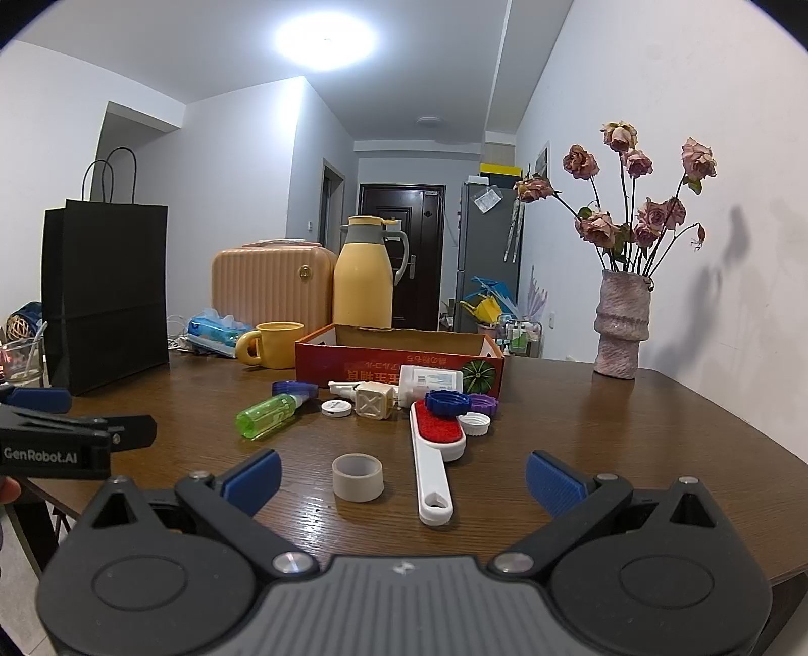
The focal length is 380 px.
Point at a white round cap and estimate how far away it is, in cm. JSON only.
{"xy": [332, 408], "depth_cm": 48.7}
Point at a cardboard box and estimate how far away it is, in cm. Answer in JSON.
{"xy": [338, 353], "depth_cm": 57.4}
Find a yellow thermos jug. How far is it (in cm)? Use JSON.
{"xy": [363, 272], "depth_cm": 80.2}
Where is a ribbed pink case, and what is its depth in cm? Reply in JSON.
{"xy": [282, 281], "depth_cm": 81.1}
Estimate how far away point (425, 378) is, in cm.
48.7
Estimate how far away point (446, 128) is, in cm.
383.4
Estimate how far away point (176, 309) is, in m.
3.134
